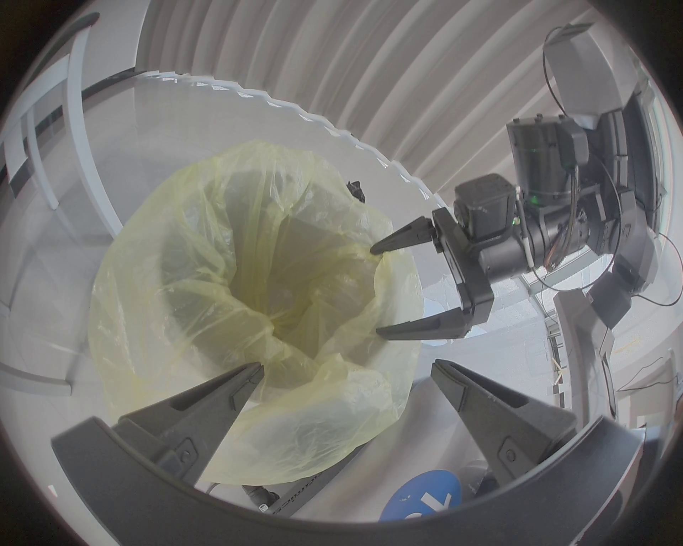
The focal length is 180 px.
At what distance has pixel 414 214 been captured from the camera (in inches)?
34.14

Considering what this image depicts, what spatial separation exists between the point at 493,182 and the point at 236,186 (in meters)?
0.210

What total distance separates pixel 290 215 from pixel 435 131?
3.695 feet

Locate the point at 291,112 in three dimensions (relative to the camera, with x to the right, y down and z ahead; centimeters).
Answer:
(-29.4, -93.1, 82.5)

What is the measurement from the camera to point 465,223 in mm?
118

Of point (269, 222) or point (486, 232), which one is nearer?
point (486, 232)

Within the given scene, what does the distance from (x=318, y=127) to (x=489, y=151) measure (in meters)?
0.973

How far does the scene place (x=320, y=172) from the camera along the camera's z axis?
207mm

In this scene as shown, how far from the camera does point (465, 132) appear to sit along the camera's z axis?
74.7 centimetres

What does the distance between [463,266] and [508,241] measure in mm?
43

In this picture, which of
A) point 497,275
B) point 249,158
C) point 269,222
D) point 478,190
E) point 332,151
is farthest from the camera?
point 332,151

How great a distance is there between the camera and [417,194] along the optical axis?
101.9 cm

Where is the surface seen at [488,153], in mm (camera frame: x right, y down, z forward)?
(821, -676, 738)

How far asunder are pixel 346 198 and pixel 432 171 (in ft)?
3.716

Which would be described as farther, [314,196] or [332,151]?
[332,151]

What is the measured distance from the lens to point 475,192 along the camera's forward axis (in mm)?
101

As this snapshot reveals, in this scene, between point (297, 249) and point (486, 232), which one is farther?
point (297, 249)

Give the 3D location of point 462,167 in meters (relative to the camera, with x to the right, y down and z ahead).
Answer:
(0.717, -0.639, 0.882)

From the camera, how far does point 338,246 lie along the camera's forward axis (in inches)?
8.75

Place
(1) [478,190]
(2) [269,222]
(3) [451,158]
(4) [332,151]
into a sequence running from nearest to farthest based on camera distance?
(1) [478,190] < (2) [269,222] < (4) [332,151] < (3) [451,158]

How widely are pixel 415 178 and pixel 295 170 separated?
3.753ft

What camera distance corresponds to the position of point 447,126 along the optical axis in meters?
0.753

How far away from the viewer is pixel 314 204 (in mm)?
207
